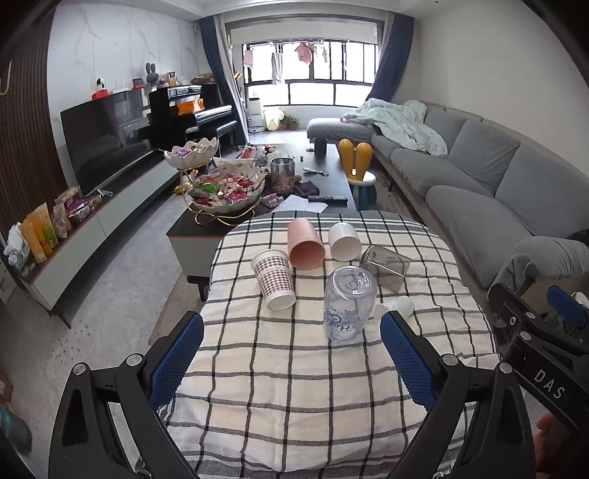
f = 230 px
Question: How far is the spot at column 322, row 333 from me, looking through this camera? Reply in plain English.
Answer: The depth of the spot at column 322, row 333 is 0.35 m.

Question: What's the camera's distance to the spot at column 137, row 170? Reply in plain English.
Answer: The z-distance from the camera to the spot at column 137, row 170 is 1.56 m.

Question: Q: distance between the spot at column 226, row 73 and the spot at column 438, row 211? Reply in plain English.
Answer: Taking depth into account, the spot at column 226, row 73 and the spot at column 438, row 211 are 3.28 m apart.

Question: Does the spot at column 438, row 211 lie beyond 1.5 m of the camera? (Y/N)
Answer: N

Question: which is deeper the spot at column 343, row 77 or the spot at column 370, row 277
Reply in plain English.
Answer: Ranking the spot at column 343, row 77 and the spot at column 370, row 277 by depth, the farther comes out as the spot at column 343, row 77.

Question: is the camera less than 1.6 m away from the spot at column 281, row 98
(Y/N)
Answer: N

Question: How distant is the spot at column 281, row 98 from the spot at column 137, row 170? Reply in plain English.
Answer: The straight-line distance between the spot at column 137, row 170 and the spot at column 281, row 98 is 3.52 m.

